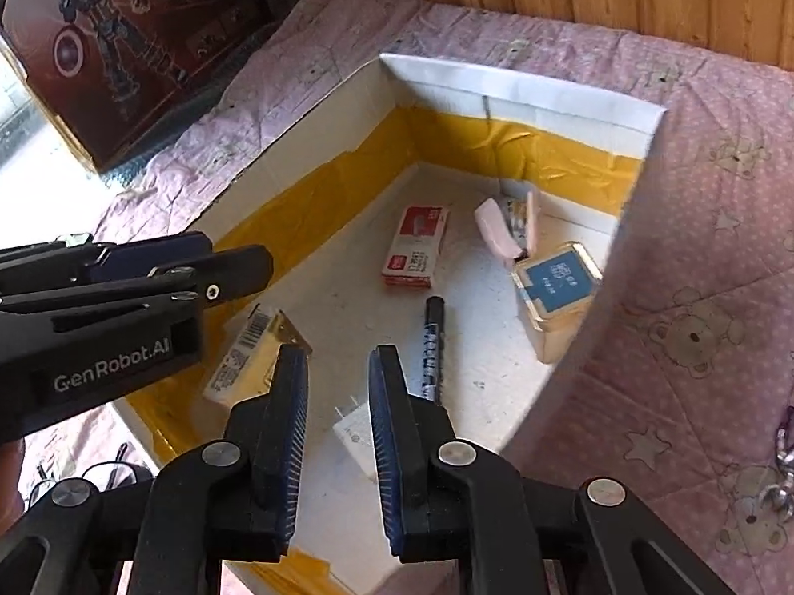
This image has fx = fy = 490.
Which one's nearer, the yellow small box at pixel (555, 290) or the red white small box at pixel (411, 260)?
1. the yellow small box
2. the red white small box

1

